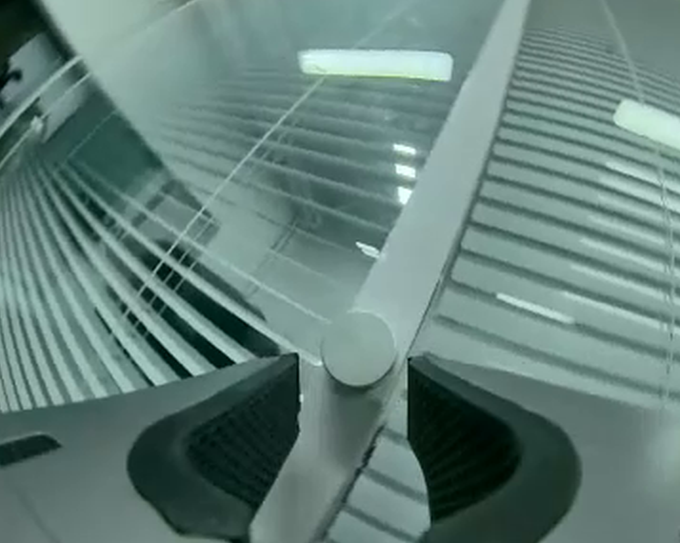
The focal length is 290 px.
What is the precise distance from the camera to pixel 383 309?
0.126m

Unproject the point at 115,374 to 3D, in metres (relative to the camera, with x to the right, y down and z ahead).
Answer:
(-0.173, 0.087, 0.191)

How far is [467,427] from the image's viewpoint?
76mm

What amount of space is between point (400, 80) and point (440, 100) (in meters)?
0.057

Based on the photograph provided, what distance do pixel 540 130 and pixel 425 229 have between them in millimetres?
158

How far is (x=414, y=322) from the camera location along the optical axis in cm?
11.9

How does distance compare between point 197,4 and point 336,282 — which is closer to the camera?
point 336,282

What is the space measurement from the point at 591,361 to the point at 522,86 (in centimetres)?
24.4

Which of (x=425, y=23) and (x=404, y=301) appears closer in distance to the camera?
(x=404, y=301)

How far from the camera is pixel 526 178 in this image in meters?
0.173

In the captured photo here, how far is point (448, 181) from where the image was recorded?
146 mm

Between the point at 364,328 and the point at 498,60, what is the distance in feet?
0.808

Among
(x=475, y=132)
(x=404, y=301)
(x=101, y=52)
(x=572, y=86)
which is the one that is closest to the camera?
(x=404, y=301)

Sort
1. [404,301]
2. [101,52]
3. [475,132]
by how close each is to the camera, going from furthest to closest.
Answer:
[101,52] > [475,132] > [404,301]

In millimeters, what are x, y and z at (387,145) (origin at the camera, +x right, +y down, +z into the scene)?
(40, -102, 217)

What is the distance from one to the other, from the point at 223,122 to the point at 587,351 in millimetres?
380

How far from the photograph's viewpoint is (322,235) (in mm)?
197

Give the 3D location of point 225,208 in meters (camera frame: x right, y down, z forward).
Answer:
(-0.098, -0.051, 0.231)

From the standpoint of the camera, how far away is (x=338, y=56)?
30.2 centimetres

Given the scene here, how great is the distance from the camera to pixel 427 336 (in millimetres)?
153

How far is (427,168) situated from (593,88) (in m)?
0.234

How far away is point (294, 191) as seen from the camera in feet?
0.724

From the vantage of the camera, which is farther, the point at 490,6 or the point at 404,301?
the point at 490,6
